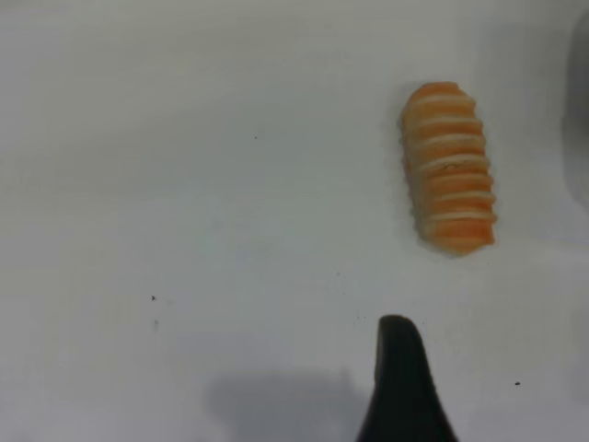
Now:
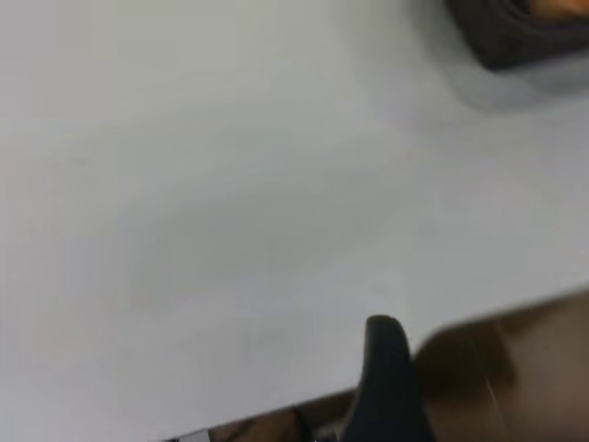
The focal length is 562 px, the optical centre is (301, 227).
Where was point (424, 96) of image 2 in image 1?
[526, 255]
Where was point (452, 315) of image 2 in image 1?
out of view
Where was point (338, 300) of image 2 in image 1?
out of view
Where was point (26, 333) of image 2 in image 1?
out of view
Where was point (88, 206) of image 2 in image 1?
[158, 355]
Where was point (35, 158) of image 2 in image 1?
[108, 296]
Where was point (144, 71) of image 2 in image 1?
[224, 201]
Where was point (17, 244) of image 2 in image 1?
[85, 392]
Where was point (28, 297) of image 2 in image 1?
out of view
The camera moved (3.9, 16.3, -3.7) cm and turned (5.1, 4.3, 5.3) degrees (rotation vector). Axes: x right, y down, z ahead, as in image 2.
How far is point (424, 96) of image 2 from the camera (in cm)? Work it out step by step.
In image 1: (526, 255)
Lens distortion: small
With the camera's turn undone = (526, 255) rotated by (-5.1, -4.3, -5.3) degrees = (484, 285)
Disparity in y = 285 - 96 = 189 px
Pixels from centre = 285 - 227 = 58 px
Depth = (focal length · move down - pixels from centre · move ahead) / disparity = (562 · 16.3 - 58 · (-3.7)) / 189 = (9160.6 - (-214.6)) / 189 = 9375.2 / 189 = 49.6 cm
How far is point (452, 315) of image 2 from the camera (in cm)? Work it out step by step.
In image 1: out of view, so can't triangulate
Estimated depth ≈ 41.3 cm
